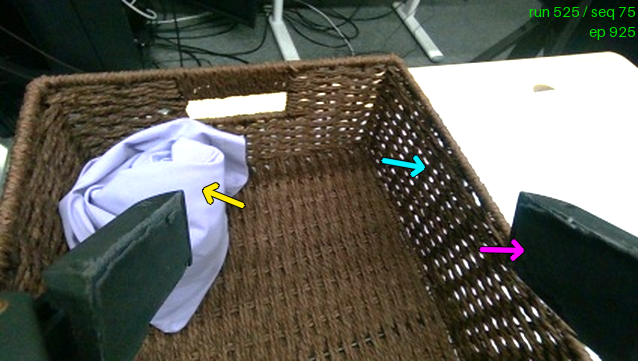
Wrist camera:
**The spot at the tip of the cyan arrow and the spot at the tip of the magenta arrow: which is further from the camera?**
spot at the tip of the cyan arrow

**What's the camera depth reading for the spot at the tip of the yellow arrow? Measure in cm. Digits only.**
19.5

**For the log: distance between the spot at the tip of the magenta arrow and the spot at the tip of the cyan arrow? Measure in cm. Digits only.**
18.5

